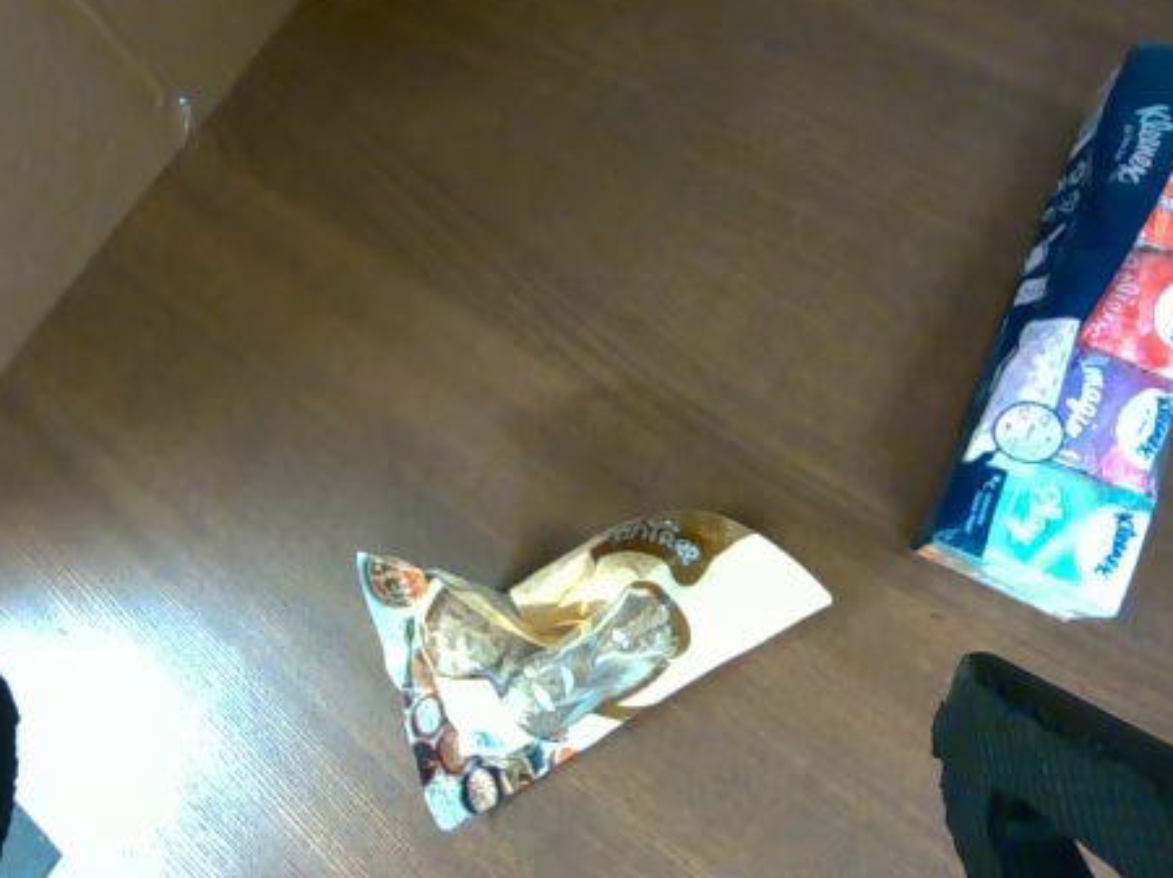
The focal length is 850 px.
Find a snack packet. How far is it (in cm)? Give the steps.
Position in the image: (527, 668)
Edge pixels: (401, 692), (806, 571)
Apparent span = √((806 - 401)² + (692 - 571)²) = 423 px
Actual span ≈ 19.9 cm
Depth = focal length · actual span / apparent span = 850 · 19.9 / 423 = 40.0 cm
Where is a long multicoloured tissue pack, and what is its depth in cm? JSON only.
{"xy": [1043, 511], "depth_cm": 35.1}
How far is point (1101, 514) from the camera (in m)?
0.35
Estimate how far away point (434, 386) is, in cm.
49.4
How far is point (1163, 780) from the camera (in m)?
0.07
